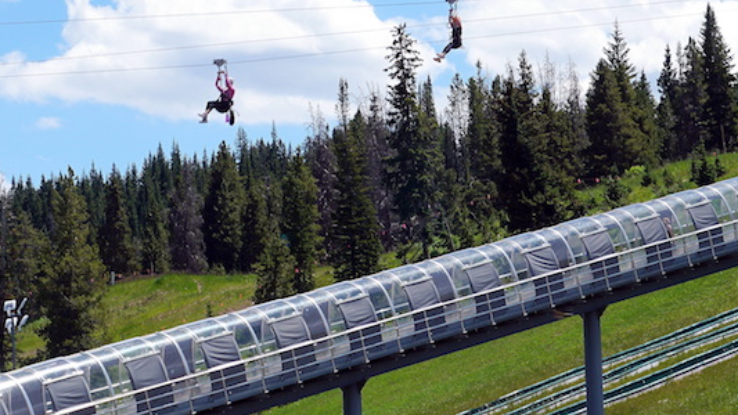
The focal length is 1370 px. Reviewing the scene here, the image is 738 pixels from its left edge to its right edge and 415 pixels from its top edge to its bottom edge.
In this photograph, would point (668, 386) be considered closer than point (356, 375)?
No

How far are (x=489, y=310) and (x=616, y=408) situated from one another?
16325 mm

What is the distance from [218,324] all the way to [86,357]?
3901mm

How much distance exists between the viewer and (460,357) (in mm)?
79081

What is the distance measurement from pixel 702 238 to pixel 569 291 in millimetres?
5812

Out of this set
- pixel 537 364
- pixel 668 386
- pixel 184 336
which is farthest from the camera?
pixel 537 364

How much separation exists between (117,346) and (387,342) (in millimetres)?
7976

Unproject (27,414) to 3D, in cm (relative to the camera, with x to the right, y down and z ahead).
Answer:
(-908, 549, 3677)

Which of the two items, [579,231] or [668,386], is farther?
[668,386]

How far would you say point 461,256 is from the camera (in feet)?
145

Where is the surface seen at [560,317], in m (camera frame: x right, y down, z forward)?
(6.16, 3.54, 44.10)

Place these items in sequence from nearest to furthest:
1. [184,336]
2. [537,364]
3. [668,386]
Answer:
1. [184,336]
2. [668,386]
3. [537,364]

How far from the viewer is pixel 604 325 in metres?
73.3

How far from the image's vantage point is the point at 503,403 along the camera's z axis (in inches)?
2505

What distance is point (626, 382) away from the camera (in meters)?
61.0

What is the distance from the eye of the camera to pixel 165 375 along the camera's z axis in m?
38.7

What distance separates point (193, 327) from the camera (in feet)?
129

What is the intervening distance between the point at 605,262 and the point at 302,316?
10.9 meters

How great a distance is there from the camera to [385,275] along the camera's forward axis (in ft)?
138

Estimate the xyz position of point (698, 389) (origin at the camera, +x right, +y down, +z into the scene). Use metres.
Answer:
(13.67, 7.55, 56.72)

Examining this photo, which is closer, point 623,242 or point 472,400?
point 623,242

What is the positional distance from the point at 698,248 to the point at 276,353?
15.9m

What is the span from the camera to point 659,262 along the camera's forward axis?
46192 millimetres
